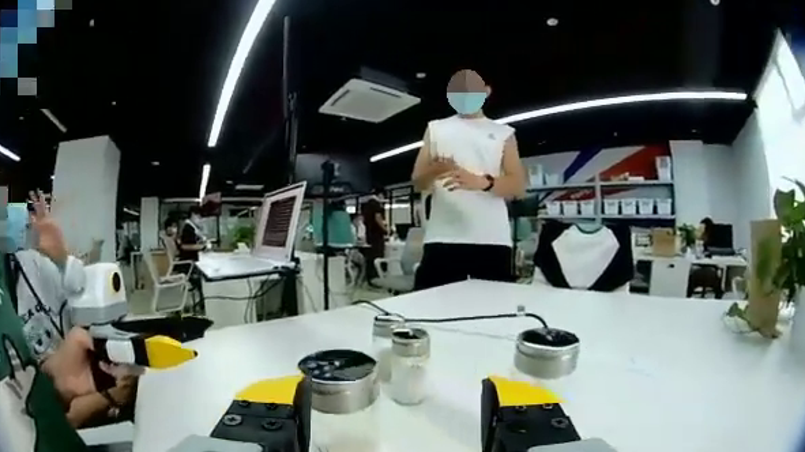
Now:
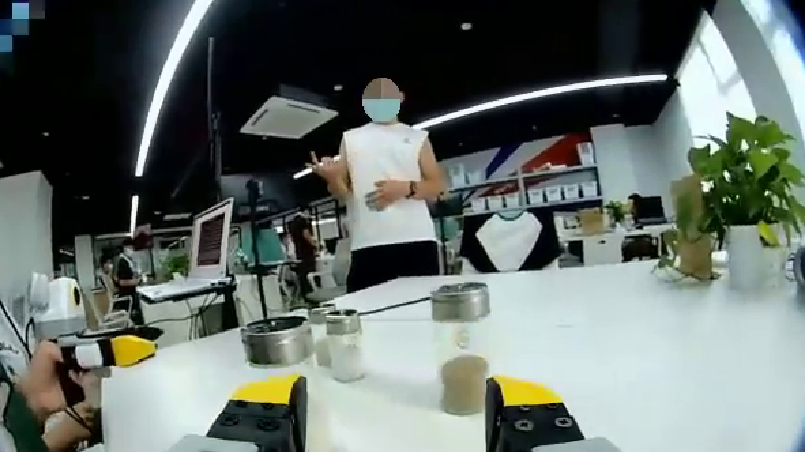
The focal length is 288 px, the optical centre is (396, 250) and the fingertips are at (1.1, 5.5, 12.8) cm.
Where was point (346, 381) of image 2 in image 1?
[405, 404]
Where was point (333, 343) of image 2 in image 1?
[396, 362]
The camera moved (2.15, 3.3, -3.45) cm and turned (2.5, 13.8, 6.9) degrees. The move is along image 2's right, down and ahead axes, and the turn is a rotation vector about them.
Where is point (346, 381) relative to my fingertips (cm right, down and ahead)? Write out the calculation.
Same point in image 1: (405, 404)
Lens distortion: too large to triangulate
Depth by eye ≈ 34.0 cm
Right of the camera ≈ -6.4 cm
Down from the camera ≈ 17.0 cm
Offset = (right, down, depth) − fingertips = (-6.4, 17.0, 34.0) − (1.1, 5.5, 12.8) = (-7.5, 11.5, 21.2) cm
Between the fingers? no
